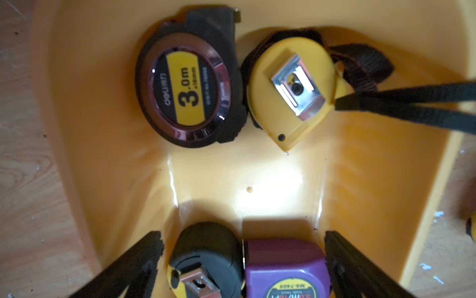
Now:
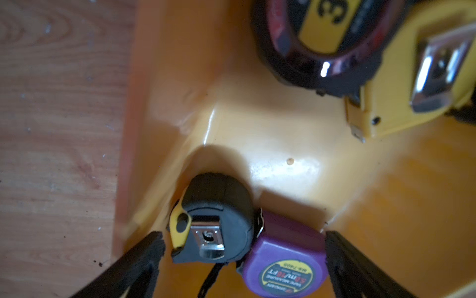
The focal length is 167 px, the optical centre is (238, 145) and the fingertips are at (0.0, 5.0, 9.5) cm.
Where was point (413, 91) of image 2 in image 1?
[291, 108]
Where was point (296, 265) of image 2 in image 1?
[292, 283]
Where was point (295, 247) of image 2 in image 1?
[282, 266]
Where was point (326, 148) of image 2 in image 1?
[271, 167]
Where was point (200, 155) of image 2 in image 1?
[179, 213]
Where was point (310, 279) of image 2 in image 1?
[314, 293]
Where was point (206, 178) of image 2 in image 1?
[187, 231]
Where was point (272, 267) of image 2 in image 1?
[271, 293]
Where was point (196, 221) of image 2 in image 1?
[183, 273]
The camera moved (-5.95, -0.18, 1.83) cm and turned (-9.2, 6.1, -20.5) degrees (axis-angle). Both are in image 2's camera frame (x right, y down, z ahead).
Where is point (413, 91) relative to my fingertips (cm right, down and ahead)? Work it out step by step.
In image 1: (291, 108)
Lens distortion: small
Without the rotation = (291, 108) rotated by (9.2, -6.1, 20.5) degrees = (288, 99)
Disparity in x = 288 - 413 = -125 px
Pixels from centre = 288 - 238 = 50 px
Depth = (focal length * move right - pixels from centre * move ahead) / disparity = (167 * (-5.95) - 50 * 1.83) / (-125) = (-993.65 - 91.5) / (-125) = -1085.15 / (-125) = 8.7 cm
Right of the camera = (x - centre x) * depth / focal length = (413 - 238) * 8.7 / 167 = 9.1 cm
Down from the camera = (y - centre y) * depth / focal length = (91 - 145) * 8.7 / 167 = -2.8 cm
Offset = (right, down, depth) - fingertips = (9.1, -2.8, 8.7) - (0.0, 5.0, 9.5) = (9.1, -7.8, -0.8) cm
Between the fingers? no
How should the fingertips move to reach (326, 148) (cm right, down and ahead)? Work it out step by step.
In image 1: (271, 167)
Lens distortion: small
Without the rotation = (271, 167) rotated by (9.2, -6.1, 20.5) degrees = (248, 147)
Disparity in x = 248 - 326 = -78 px
Pixels from centre = 248 - 238 = 10 px
Depth = (focal length * move right - pixels from centre * move ahead) / disparity = (167 * (-5.95) - 10 * 1.83) / (-78) = (-993.65 - 18.3) / (-78) = -1011.95 / (-78) = 13.0 cm
Right of the camera = (x - centre x) * depth / focal length = (326 - 238) * 13.0 / 167 = 6.9 cm
Down from the camera = (y - centre y) * depth / focal length = (148 - 145) * 13.0 / 167 = 0.2 cm
Offset = (right, down, depth) - fingertips = (6.9, 0.2, 13.0) - (0.0, 5.0, 9.5) = (6.9, -4.8, 3.5) cm
Between the fingers? no
